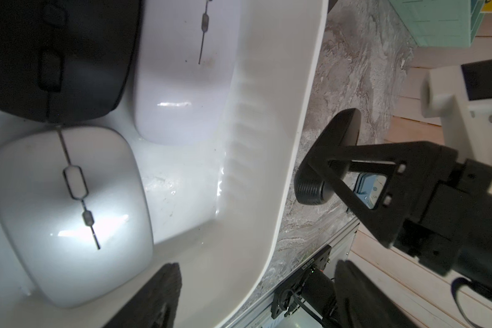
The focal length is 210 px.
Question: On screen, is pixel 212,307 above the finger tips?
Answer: no

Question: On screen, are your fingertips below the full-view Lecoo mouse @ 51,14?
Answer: yes

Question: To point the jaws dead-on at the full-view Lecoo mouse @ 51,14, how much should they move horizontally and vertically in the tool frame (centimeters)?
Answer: left 7.1 and up 9.5

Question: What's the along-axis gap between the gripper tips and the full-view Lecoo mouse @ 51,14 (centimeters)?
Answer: 2.2

